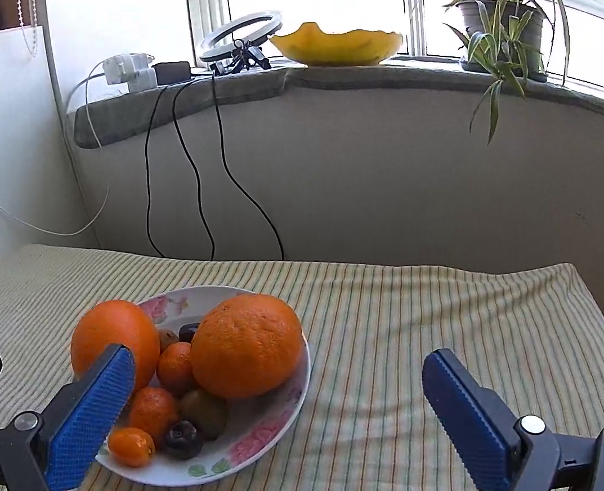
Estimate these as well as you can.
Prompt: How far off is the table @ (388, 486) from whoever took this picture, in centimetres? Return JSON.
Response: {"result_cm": 16}

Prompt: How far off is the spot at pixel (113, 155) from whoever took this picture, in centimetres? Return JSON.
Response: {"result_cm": 51}

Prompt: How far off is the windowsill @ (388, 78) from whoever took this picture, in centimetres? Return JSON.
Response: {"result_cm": 39}

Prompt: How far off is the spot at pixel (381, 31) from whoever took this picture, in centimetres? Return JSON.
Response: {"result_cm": 39}

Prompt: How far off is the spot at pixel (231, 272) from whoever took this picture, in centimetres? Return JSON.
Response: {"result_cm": 36}

